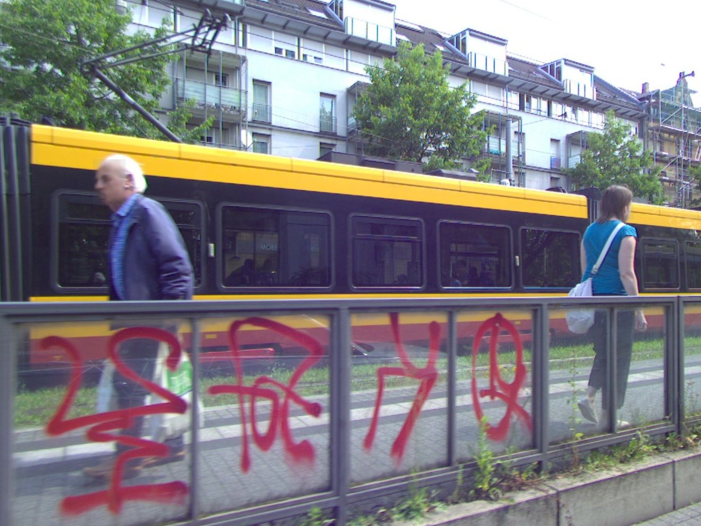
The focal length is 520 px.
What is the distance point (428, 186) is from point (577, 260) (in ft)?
19.7

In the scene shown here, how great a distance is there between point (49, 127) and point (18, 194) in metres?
0.93

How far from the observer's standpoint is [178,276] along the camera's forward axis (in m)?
2.82

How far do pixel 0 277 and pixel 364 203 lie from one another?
516cm

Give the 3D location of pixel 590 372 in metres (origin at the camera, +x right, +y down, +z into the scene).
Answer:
(1.67, 0.73, 3.48)

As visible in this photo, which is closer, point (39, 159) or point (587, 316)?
point (587, 316)

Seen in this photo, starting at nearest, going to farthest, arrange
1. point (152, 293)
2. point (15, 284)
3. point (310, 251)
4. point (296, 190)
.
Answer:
point (152, 293)
point (15, 284)
point (296, 190)
point (310, 251)

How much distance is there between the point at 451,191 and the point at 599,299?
21.2 feet

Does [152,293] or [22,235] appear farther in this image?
[22,235]

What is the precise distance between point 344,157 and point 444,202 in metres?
2.02

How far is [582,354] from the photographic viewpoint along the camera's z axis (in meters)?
3.71

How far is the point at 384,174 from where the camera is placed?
911 cm

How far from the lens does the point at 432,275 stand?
30.7 feet

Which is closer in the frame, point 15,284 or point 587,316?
point 587,316

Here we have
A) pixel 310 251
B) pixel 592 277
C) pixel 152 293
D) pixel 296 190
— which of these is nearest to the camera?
pixel 152 293

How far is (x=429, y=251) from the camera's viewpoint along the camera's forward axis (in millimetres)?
9412

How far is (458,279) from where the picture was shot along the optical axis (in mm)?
10664

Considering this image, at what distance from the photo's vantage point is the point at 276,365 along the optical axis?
789 cm

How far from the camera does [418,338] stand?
236cm

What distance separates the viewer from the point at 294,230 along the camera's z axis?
428 inches

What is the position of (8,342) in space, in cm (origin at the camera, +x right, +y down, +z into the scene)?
(-422, 95, 672)

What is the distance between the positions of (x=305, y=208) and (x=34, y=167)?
358 cm

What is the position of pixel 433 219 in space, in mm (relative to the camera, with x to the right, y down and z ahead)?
(1551, -773, 9519)
